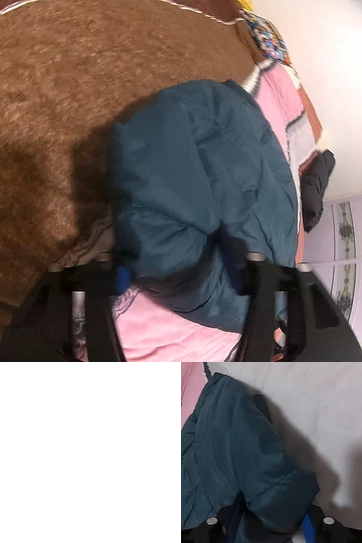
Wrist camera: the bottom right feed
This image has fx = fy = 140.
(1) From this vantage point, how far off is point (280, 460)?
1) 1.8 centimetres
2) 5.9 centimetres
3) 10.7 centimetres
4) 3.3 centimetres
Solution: 3)
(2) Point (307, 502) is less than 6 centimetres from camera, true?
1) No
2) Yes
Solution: 1)
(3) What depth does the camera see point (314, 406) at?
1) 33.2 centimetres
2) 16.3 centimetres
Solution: 2)
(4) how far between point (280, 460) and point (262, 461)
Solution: 1.5 centimetres
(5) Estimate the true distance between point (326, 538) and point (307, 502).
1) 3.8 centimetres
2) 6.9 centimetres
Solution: 1)
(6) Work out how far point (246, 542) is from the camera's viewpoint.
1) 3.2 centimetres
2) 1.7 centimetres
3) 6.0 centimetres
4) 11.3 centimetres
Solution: 4)
